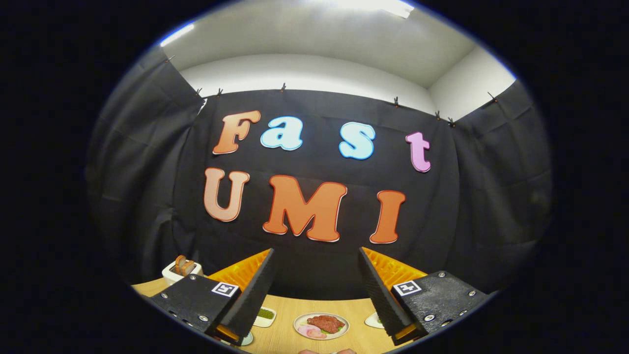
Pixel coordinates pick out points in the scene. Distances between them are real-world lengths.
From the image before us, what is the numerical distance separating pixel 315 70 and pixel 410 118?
117.8cm

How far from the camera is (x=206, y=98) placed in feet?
3.086

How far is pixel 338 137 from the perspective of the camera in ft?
2.610

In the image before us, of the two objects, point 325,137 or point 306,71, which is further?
point 306,71

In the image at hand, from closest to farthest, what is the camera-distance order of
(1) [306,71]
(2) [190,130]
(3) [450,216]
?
1. (3) [450,216]
2. (2) [190,130]
3. (1) [306,71]

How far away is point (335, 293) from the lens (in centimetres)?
60.4

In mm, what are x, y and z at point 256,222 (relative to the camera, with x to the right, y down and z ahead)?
(-288, 211, 691)

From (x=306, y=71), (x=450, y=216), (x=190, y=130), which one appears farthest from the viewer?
(x=306, y=71)

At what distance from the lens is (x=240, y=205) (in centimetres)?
71.0

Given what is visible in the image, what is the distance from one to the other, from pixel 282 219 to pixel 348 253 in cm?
34.5

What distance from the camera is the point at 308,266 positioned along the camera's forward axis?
642mm

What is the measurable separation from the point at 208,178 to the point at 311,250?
2.300 ft

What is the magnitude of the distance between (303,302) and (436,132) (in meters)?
1.361

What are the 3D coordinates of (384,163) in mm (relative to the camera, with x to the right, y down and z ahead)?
(332, -113, 761)

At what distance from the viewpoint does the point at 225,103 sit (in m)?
0.898

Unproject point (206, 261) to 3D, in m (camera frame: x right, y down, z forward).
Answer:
(-0.649, 0.515, 0.652)

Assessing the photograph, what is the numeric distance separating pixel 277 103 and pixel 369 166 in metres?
0.707

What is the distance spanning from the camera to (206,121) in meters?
0.862

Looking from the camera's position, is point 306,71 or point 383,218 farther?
point 306,71

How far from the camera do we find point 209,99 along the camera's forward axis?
93.0 cm

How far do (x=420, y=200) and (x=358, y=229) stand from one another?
38.0 centimetres

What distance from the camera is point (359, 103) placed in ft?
2.853
